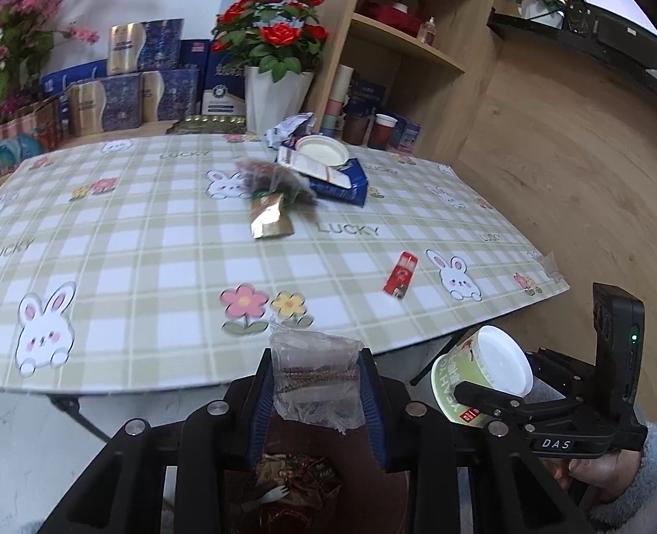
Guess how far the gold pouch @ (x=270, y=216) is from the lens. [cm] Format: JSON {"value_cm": 30.0}
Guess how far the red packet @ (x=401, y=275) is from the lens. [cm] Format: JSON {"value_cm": 31.1}
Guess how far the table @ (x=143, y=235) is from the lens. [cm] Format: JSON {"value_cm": 26.2}
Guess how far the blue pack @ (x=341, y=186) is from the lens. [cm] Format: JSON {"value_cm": 39.2}
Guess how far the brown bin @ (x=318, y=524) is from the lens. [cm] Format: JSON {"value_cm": 34.3}
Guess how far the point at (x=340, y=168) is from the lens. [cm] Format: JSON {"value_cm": 45.4}
